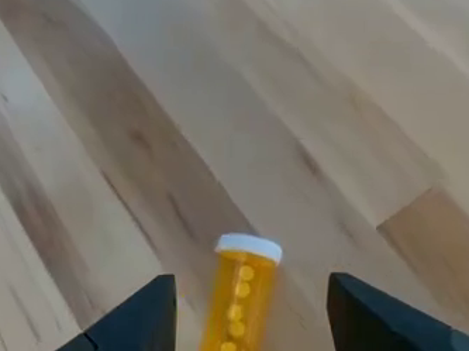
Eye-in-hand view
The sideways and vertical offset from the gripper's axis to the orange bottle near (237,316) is 0 cm to the left and 5 cm down.
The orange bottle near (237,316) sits 19 cm from the camera.
